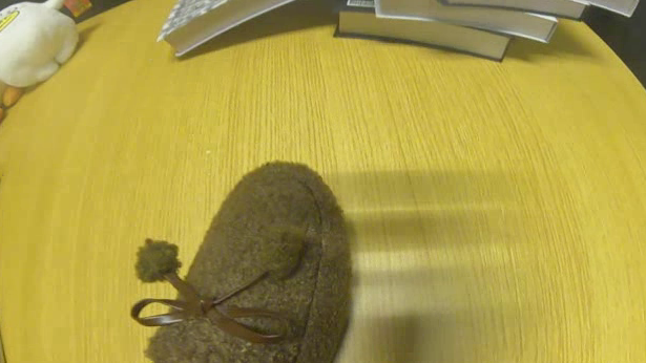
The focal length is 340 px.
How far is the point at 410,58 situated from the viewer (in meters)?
0.304

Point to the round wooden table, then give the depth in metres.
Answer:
[526,204], 0.220 metres

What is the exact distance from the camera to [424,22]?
10.89 inches

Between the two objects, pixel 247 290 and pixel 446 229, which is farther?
pixel 446 229

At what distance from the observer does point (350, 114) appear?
275 mm

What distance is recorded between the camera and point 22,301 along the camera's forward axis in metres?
0.227

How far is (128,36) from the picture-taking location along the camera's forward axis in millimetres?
405

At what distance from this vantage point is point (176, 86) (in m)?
0.321

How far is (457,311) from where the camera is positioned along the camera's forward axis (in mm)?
188

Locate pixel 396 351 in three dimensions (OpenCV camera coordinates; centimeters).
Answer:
(4.6, 11.5, 17.9)

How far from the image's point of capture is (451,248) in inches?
8.24

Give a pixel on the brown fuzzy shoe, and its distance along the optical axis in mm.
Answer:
[263,298], 142 mm

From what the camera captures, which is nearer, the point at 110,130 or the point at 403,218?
the point at 403,218

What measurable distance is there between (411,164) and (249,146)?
0.411ft

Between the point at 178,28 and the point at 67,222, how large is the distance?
0.241 meters

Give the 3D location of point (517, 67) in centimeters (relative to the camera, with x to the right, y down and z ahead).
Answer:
(19.2, -14.3, 29.2)

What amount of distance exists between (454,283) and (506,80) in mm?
226

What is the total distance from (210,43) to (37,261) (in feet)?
1.049

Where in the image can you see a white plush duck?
(5, 57)

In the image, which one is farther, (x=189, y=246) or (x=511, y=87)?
(x=511, y=87)
